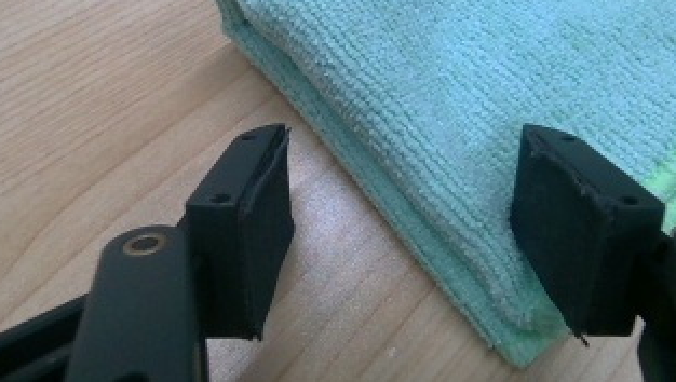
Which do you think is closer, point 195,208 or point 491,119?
point 195,208

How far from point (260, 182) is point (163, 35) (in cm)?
7.9

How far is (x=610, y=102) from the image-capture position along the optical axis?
10.7 centimetres

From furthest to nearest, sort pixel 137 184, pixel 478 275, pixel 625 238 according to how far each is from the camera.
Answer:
pixel 137 184 > pixel 478 275 > pixel 625 238

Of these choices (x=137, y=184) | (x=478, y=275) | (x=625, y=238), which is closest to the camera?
(x=625, y=238)

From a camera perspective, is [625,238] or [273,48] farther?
[273,48]

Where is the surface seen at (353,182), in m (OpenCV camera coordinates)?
(0.004, -0.002, 0.118)

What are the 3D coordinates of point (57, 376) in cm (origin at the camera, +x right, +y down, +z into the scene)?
(-3.8, 2.5, 6.8)

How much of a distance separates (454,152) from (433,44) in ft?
0.09

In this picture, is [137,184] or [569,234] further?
[137,184]

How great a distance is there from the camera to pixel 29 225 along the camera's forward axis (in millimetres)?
115

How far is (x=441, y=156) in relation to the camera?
9.6 centimetres

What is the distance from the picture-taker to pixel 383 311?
0.11m

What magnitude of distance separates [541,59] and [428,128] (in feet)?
0.13

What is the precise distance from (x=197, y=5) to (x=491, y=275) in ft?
0.37

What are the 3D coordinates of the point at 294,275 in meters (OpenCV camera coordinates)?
(-0.010, 0.019, 0.110)

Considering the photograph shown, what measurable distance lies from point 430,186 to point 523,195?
1.8cm

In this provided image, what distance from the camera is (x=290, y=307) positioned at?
0.11 meters

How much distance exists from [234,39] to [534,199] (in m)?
0.09

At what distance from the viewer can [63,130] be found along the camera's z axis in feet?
0.41

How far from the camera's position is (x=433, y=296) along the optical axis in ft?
0.35

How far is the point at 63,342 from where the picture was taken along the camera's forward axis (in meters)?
0.07

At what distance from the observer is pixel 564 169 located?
0.251 ft
